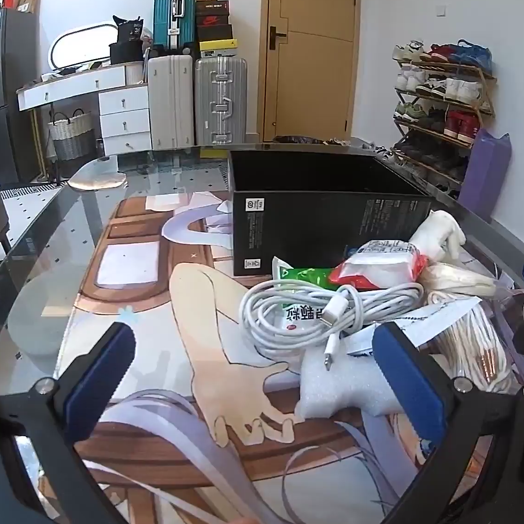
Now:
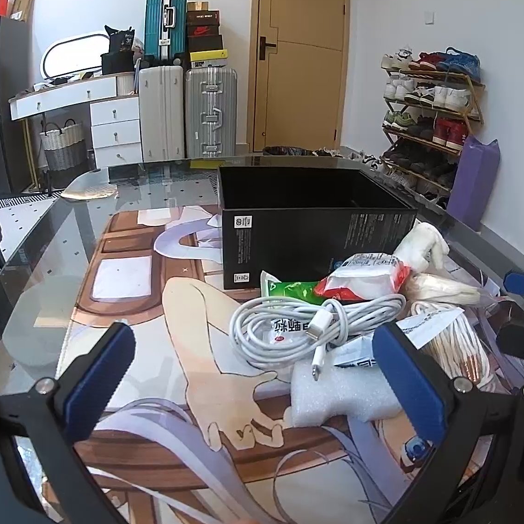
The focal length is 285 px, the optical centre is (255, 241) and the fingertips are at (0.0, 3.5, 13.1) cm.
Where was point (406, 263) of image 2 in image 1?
[422, 252]
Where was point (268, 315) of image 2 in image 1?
[280, 299]
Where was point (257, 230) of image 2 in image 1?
[269, 215]
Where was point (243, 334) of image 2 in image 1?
[254, 319]
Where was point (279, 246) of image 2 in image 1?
[291, 233]
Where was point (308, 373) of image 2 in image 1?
[320, 361]
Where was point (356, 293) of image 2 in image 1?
[371, 281]
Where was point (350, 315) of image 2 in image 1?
[366, 302]
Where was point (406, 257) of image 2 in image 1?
[422, 245]
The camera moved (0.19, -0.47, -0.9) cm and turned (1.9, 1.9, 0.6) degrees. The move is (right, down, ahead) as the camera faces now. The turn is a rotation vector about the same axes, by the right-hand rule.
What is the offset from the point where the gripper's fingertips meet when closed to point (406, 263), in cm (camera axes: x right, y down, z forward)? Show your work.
Same point in image 1: (422, 252)
Lens distortion: too large to triangulate
Depth by eye ~ 21.8 cm
Right of the camera ~ 12.9 cm
Down from the camera ~ 1.9 cm
Offset = (right, down, depth) - fingertips = (12.9, 1.9, 21.8) - (0.0, 3.5, 13.1) = (12.9, -1.6, 8.7) cm
Would the fingertips close on that exact spot? no
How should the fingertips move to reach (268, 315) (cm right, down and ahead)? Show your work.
Same point in image 1: (280, 299)
Lens distortion: small
Corrected for the turn = (280, 299) rotated by (-1.9, -1.9, -0.6) degrees = (271, 309)
Shift in y = 309 - 315 = -6 px, too small to triangulate
Depth by eye ~ 15.9 cm
Right of the camera = (x - centre x) * depth / focal length = (268 - 255) * 15.9 / 285 = 0.7 cm
Down from the camera = (y - centre y) * depth / focal length = (315 - 241) * 15.9 / 285 = 4.1 cm
Offset = (right, down, depth) - fingertips = (0.7, 4.1, 15.9) - (0.0, 3.5, 13.1) = (0.7, 0.6, 2.8) cm
Would the fingertips close on that exact spot? no
